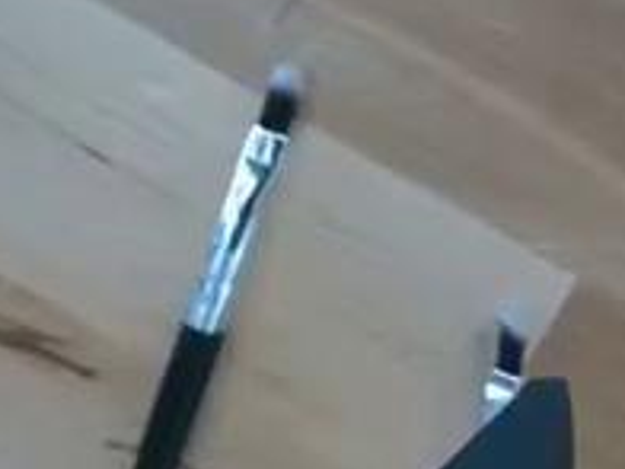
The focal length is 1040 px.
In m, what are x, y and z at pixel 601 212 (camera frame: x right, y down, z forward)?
(0.039, -0.003, 0.138)

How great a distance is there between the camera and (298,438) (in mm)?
160

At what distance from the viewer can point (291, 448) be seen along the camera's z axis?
0.526ft

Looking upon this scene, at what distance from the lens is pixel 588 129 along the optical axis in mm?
136

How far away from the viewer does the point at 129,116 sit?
0.16 m

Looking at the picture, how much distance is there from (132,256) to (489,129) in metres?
0.06

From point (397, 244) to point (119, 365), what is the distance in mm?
47

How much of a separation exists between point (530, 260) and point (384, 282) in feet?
0.07

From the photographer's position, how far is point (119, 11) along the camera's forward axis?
0.15 meters

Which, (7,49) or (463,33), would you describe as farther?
(7,49)

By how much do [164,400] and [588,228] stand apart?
0.07 meters

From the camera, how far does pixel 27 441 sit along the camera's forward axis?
6.83 inches

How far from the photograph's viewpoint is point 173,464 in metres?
0.17

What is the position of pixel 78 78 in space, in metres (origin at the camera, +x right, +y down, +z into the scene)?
(-0.031, -0.022, 0.157)

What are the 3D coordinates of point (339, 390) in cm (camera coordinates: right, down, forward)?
(0.5, 2.3, 15.6)

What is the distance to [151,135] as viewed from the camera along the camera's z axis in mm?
155

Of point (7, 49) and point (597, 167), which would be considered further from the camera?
point (7, 49)

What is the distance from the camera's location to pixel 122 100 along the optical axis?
156 mm
